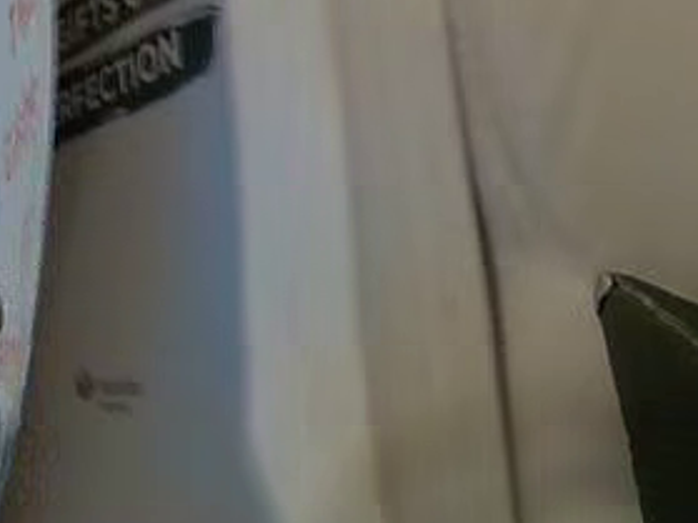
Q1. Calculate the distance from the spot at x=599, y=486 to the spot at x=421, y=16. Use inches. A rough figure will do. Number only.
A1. 2

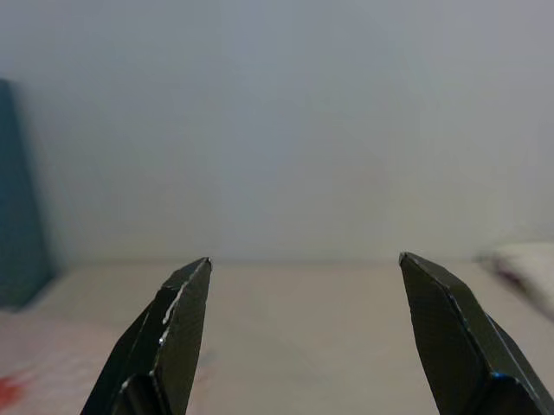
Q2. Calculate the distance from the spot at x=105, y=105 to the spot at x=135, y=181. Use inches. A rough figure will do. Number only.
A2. 7

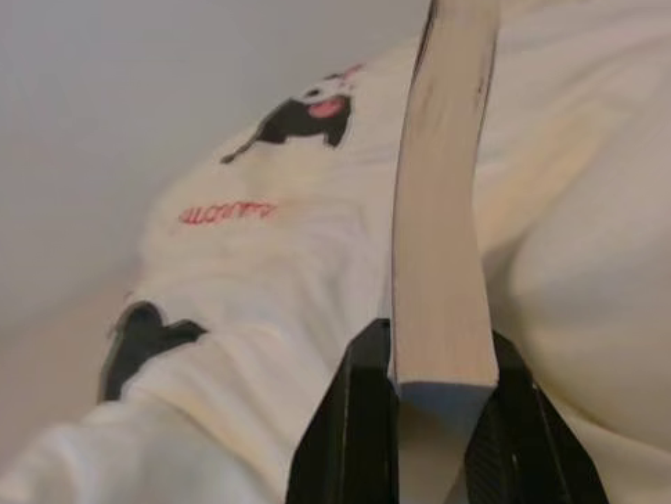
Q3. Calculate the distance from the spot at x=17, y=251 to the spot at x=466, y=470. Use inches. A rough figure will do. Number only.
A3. 35

